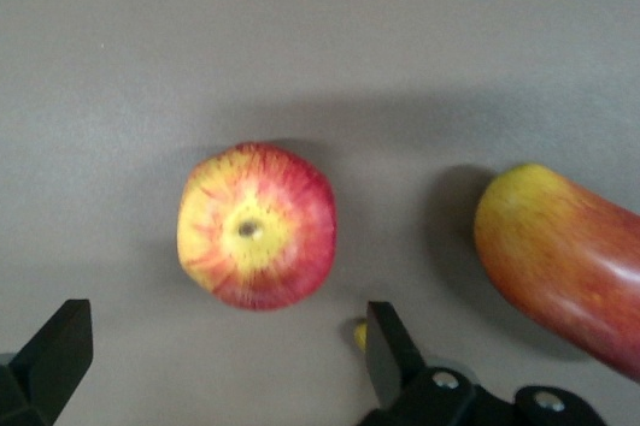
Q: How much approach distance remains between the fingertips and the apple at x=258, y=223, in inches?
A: 1.0 inches
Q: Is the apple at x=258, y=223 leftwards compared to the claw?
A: no
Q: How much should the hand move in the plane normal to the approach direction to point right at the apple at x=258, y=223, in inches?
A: right: 0.4 inches, then up: 1.2 inches
